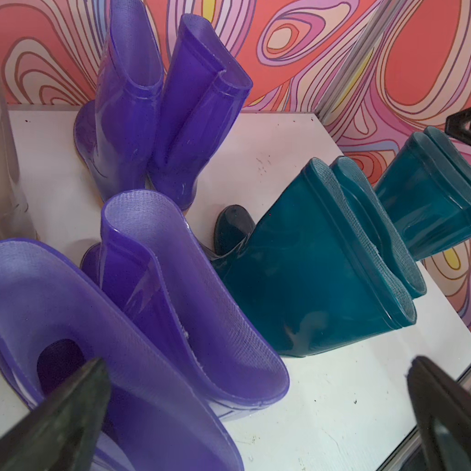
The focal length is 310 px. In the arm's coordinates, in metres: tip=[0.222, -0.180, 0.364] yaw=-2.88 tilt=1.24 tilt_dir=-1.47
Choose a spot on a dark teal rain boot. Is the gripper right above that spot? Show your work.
Dark teal rain boot: at (312, 283)
Going straight down, the gripper lands at: (122, 466)
Offset right in the picture ≈ 0.119 m
Offset up in the picture ≈ 0.119 m
Picture right, in the arm's axes = (cos(yaw), sin(yaw)) = (cos(-2.88), sin(-2.88)) = (-0.966, -0.259)
Picture up, in the arm's axes = (-sin(yaw), cos(yaw)) = (0.259, -0.966)
Move = offset right × picture right + offset up × picture up = 0.119 × (-0.966, -0.259) + 0.119 × (0.259, -0.966) = (-0.084, -0.146) m
New position = tip + move = (0.222, -0.180) + (-0.084, -0.146) = (0.138, -0.326) m
Length of the move = √((-0.084)² + (-0.146)²) = 0.168 m
Lined up (within 0.02 m)? 0.168 ≥ 0.02, so no
